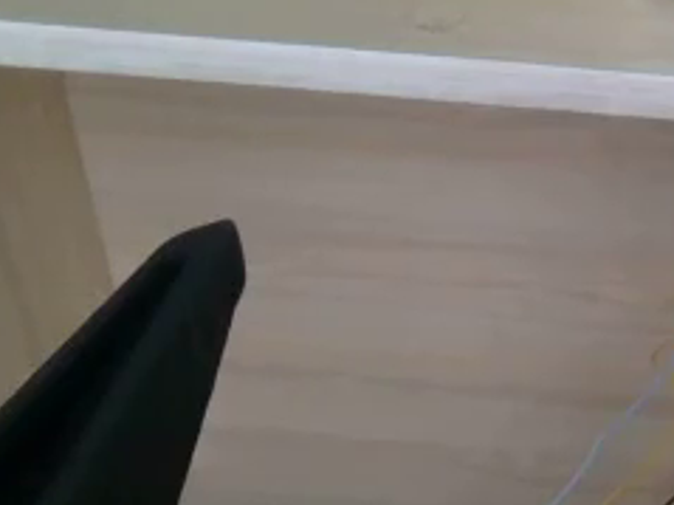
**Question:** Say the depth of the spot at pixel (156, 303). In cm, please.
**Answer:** The spot at pixel (156, 303) sits about 11.5 centimeters away.

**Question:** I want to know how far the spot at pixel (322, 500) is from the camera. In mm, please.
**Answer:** Somewhere near 1264 millimeters.

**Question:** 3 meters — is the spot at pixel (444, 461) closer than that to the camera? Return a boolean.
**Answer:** True

